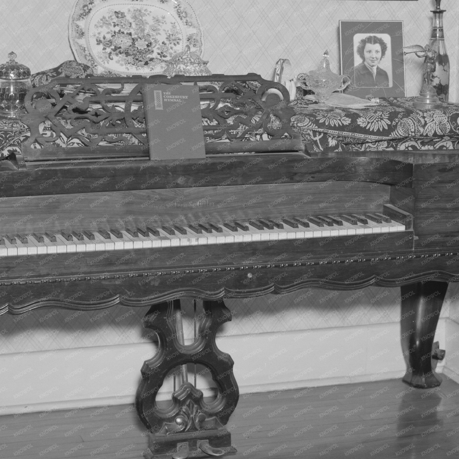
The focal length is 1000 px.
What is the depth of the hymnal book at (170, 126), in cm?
279.5
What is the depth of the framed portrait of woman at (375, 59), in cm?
374.4
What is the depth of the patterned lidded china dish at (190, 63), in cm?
333.4
